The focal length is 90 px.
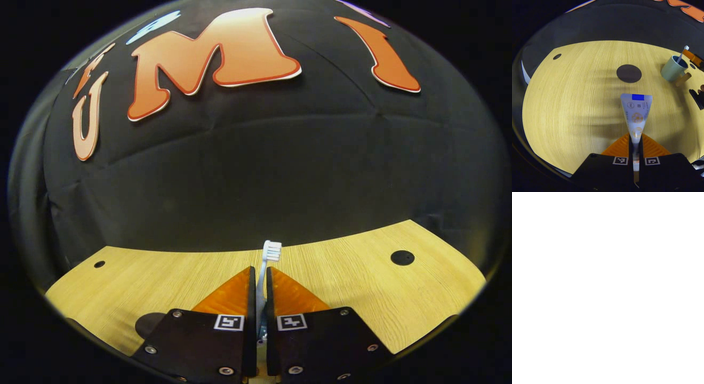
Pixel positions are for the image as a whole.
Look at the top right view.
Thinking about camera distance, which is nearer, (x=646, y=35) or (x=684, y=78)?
(x=684, y=78)

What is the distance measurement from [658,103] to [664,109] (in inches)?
1.18

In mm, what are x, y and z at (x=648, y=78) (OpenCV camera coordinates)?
(159, -83, 307)

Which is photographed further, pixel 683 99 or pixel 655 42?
pixel 655 42

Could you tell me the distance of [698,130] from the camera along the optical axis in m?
0.171

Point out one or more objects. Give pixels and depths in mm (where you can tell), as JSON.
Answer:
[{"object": "toothpaste", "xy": [636, 114], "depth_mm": 115}, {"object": "coaster", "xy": [629, 73], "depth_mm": 319}, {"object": "toothbrush", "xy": [680, 58]}, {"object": "desktop", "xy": [571, 106], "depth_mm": 270}, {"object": "cup", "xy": [672, 70], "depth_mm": 239}]

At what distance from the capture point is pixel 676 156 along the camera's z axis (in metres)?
0.044

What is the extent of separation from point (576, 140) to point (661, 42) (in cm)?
71.4

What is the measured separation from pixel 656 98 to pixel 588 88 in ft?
0.808

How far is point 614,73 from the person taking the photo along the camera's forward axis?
325 millimetres

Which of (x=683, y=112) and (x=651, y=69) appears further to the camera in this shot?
(x=651, y=69)

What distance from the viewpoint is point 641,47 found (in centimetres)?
41.5

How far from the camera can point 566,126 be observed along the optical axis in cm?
23.9

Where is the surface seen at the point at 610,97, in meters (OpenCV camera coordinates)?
(0.006, 0.005, 0.277)

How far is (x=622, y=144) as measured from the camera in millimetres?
103

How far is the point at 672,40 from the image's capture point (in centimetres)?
31.2

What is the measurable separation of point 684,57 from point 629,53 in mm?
465

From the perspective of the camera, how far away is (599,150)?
0.202 meters
